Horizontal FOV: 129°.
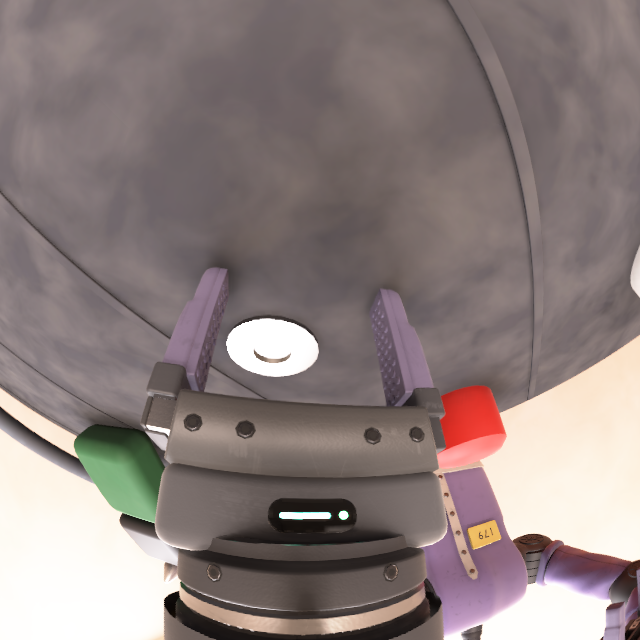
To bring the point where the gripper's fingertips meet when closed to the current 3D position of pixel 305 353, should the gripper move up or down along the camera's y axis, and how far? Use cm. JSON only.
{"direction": "down", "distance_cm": 3.2}

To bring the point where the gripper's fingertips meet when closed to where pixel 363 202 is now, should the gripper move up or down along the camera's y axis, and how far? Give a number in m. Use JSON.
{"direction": "up", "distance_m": 0.031}

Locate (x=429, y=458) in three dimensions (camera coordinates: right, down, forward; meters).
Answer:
(0.029, 0.036, 0.064)

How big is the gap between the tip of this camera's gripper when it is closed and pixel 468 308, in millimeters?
90

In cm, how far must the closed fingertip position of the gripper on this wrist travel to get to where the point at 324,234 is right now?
3.1

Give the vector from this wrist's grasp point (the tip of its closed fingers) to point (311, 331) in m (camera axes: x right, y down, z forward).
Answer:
(0.003, 0.019, 0.020)

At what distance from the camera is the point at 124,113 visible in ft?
0.21

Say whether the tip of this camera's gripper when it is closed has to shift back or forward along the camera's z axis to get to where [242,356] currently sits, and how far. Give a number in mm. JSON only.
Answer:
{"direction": "forward", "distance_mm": 29}

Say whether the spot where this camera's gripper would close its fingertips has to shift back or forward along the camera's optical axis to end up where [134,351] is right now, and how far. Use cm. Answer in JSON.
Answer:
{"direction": "forward", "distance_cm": 3.1}

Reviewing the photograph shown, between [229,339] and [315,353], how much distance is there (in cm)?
4.8

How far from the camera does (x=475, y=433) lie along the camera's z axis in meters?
0.18

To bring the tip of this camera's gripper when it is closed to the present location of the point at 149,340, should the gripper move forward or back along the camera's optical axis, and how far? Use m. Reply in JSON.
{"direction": "forward", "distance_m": 0.023}

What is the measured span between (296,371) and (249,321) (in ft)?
0.16

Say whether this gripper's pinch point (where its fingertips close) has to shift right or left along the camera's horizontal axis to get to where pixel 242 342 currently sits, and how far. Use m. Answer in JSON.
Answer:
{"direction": "left", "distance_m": 0.034}

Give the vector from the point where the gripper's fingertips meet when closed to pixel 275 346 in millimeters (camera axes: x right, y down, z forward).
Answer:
(-17, 28, 29)

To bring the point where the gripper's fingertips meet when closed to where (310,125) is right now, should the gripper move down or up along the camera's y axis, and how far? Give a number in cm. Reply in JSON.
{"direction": "up", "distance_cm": 5.0}

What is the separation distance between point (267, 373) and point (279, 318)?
49 mm

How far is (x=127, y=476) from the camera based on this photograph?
22.3 cm

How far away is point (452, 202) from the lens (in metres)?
0.10

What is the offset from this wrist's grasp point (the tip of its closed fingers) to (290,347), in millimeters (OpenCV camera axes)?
(-8, 28, 23)
